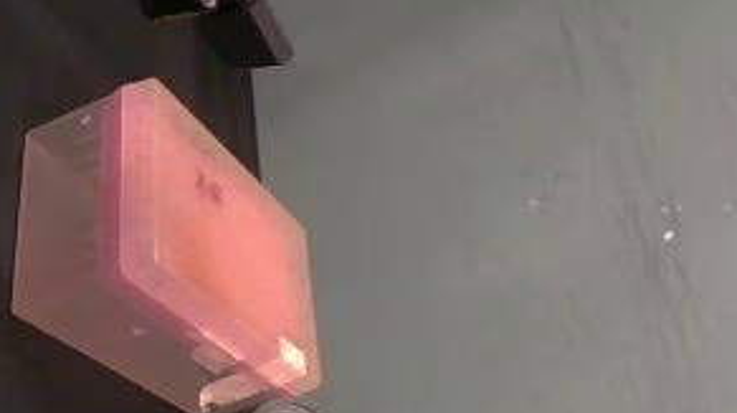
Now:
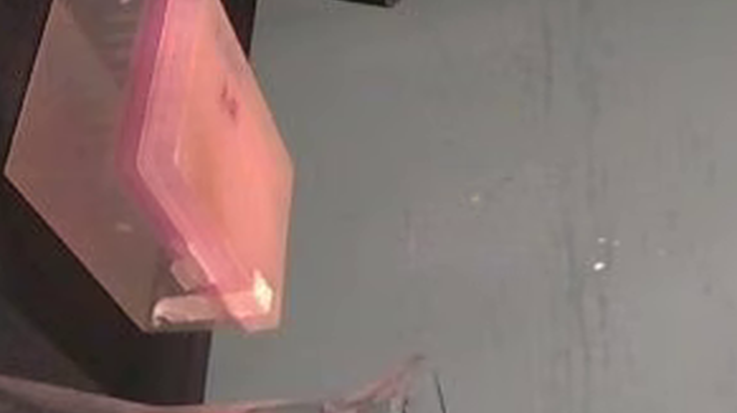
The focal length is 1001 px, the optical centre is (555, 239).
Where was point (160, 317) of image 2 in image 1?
[209, 404]
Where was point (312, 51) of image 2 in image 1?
[346, 105]
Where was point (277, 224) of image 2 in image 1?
[296, 287]
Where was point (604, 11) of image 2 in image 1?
out of view
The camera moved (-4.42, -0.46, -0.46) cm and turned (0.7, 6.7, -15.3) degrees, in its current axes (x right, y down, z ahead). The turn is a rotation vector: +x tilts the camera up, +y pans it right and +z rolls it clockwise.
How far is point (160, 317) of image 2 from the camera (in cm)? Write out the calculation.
Match in image 1: (209, 404)
Lens distortion: small
With the camera's turn undone = (209, 404) rotated by (-0.7, -6.7, 15.3) degrees = (37, 307)
Disparity in x = 37 − 160 = -123 px
Pixels from centre = 37 − 555 = -518 px
Depth = (focal length × move right − pixels from centre × move ahead) / disparity = (1001 × (-4.42) − (-518) × (-0.46)) / (-123) = (-4424.42 − 238.28) / (-123) = -4662.7 / (-123) = 37.9 cm
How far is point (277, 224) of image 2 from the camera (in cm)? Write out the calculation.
Match in image 1: (296, 287)
Lens distortion: small
With the camera's turn undone = (296, 287) rotated by (-0.7, -6.7, 15.3) degrees = (163, 212)
Disparity in x = 163 − 277 = -114 px
Pixels from centre = 163 − 555 = -392 px
Depth = (focal length × move right − pixels from centre × move ahead) / disparity = (1001 × (-4.42) − (-392) × (-0.46)) / (-114) = (-4424.42 − 180.32) / (-114) = -4604.74 / (-114) = 40.4 cm
